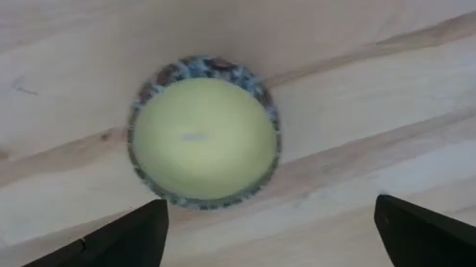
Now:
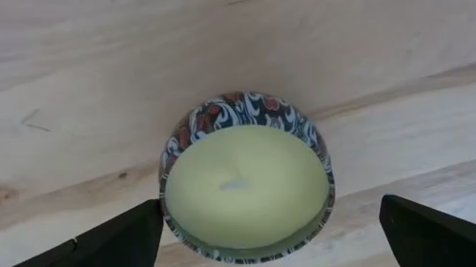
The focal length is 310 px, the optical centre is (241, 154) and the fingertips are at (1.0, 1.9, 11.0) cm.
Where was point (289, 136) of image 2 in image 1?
[235, 87]
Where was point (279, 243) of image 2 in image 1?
[239, 192]
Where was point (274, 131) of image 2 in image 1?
[222, 82]
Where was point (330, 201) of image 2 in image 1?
[278, 147]
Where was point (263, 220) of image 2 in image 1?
[224, 170]
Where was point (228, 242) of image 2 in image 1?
[192, 191]
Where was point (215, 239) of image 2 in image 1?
[181, 189]
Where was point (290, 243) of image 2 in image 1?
[247, 191]
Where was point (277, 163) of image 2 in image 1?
[231, 114]
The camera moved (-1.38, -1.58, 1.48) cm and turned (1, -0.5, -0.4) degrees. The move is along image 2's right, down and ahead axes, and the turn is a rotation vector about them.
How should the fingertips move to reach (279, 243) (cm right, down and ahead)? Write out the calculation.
Same point in image 1: (239, 192)
Lens distortion: small
With the camera's turn undone = (239, 192) rotated by (-1, 0.5, 0.4) degrees = (241, 197)
Shift in y = 197 - 243 = -46 px
Pixels from centre = 197 - 154 = 43 px
Depth = (focal length * move down - pixels from centre * move ahead) / shift = (310 * (-1.58) - 43 * 1.48) / (-46) = (-489.8 - 63.64) / (-46) = -553.44 / (-46) = 12.0 cm
Right of the camera = (x - centre x) * depth / focal length = (279 - 241) * 12.0 / 310 = 1.5 cm
Down from the camera = (y - centre y) * depth / focal length = (243 - 154) * 12.0 / 310 = 3.4 cm
Offset = (right, down, depth) - fingertips = (1.5, 3.4, 12.0) - (1.0, 1.9, 11.0) = (0.5, 1.5, 1.0) cm
Between the fingers? no
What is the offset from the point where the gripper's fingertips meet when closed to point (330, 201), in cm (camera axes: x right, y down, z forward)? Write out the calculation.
Same point in image 1: (278, 147)
Lens distortion: small
With the camera's turn undone = (278, 147) rotated by (-1, 0.5, 0.4) degrees = (281, 153)
Shift in x = 281 - 330 = -49 px
Pixels from centre = 281 - 241 = 40 px
Depth = (focal length * move right - pixels from centre * move ahead) / shift = (310 * (-1.38) - 40 * 1.48) / (-49) = (-427.8 - 59.2) / (-49) = -487 / (-49) = 9.9 cm
Right of the camera = (x - centre x) * depth / focal length = (330 - 241) * 9.9 / 310 = 2.8 cm
Down from the camera = (y - centre y) * depth / focal length = (201 - 154) * 9.9 / 310 = 1.5 cm
Offset = (right, down, depth) - fingertips = (2.8, 1.5, 9.9) - (1.0, 1.9, 11.0) = (1.8, -0.4, -1.1) cm
Between the fingers? yes
